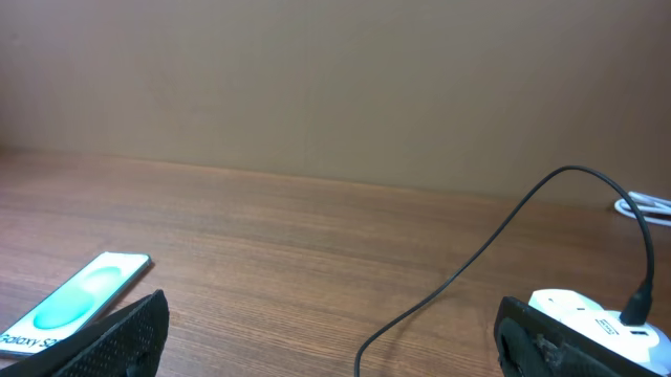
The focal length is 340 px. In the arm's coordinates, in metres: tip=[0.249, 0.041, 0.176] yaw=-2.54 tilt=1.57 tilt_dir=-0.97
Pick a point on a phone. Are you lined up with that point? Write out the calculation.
Phone: pixel (82, 297)
Spot straight below the gripper: below the image
Gap right in the image ≈ -0.257 m
Gap up in the image ≈ 0.197 m
Image right, in the arm's axes = (cos(yaw), sin(yaw)) = (cos(-2.54), sin(-2.54)) = (-0.824, -0.566)
Image up, in the arm's axes = (-sin(yaw), cos(yaw)) = (0.566, -0.824)
Move = gap right × image right + gap up × image up = -0.257 × (-0.824, -0.566) + 0.197 × (0.566, -0.824) = (0.323, -0.017) m
Goal = tip + move = (0.249, 0.041) + (0.323, -0.017) = (0.572, 0.024) m
Distance to move = √(0.323² + (-0.017)²) = 0.323 m
Lined up (within 0.02 m)? 0.323 ≥ 0.02, so no
